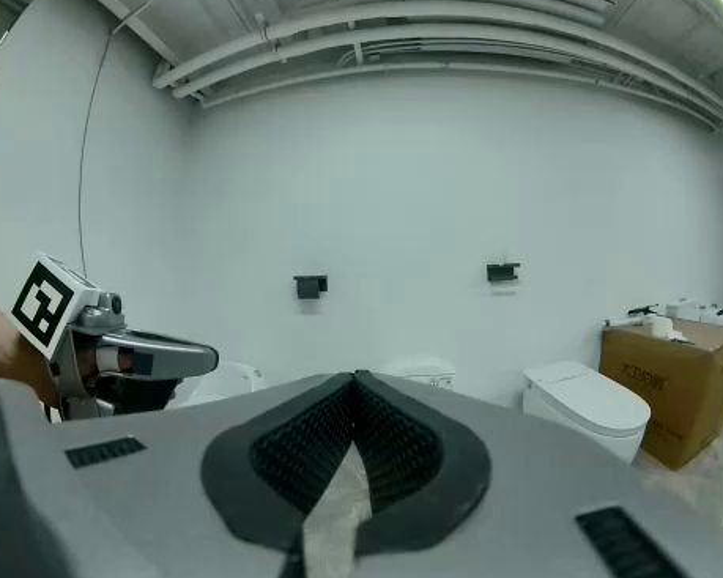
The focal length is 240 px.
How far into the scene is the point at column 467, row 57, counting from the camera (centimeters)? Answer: 112.0
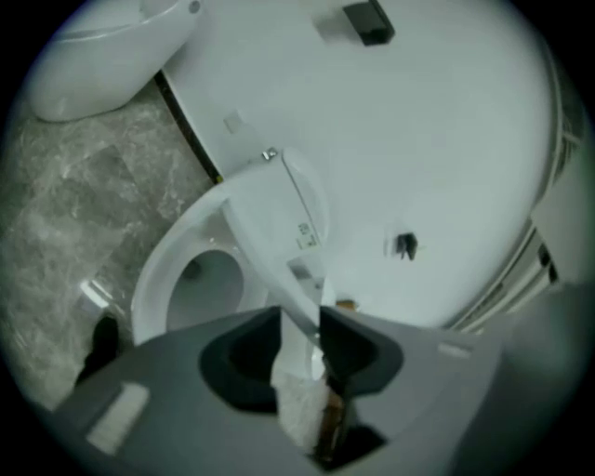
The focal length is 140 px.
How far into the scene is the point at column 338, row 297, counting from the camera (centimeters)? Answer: 143.4
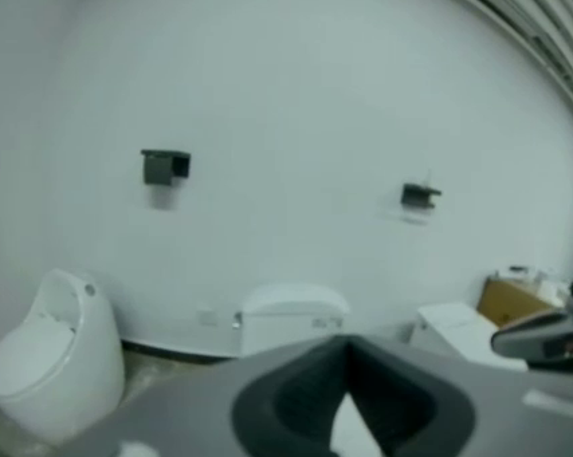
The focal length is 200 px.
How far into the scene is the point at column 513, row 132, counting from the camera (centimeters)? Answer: 72.0
